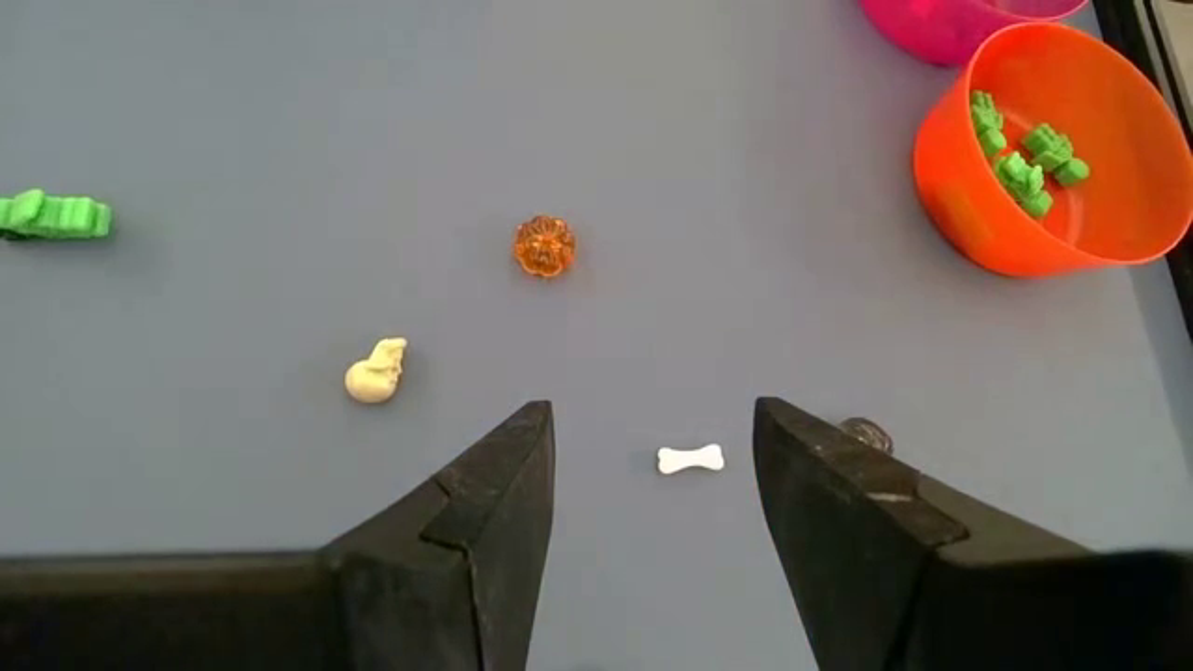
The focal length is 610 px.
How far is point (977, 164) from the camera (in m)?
0.247
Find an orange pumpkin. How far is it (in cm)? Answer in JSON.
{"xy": [543, 246], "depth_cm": 22.8}
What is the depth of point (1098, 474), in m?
0.266
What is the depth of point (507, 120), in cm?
24.7
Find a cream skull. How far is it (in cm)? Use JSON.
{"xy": [375, 373], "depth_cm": 19.8}
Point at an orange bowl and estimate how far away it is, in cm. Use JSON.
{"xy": [998, 215], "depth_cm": 24.9}
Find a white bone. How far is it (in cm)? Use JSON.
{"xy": [690, 459], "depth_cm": 22.2}
